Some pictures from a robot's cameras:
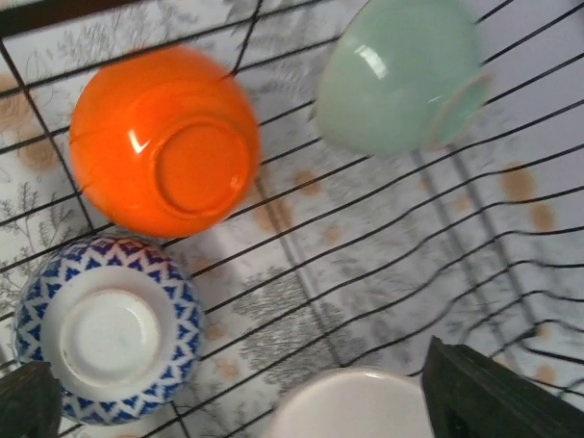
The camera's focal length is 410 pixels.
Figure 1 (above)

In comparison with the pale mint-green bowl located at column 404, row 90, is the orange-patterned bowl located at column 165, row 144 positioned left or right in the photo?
left

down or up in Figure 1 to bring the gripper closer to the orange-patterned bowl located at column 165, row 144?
up

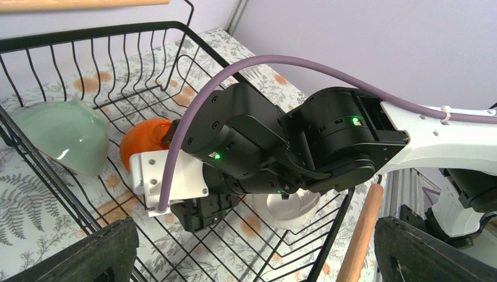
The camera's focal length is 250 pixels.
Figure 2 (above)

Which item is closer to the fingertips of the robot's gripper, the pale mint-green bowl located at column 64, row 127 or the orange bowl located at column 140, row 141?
orange bowl

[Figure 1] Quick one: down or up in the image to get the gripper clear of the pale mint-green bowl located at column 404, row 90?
down

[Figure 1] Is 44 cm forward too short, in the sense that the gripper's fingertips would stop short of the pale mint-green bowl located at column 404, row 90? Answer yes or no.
No.

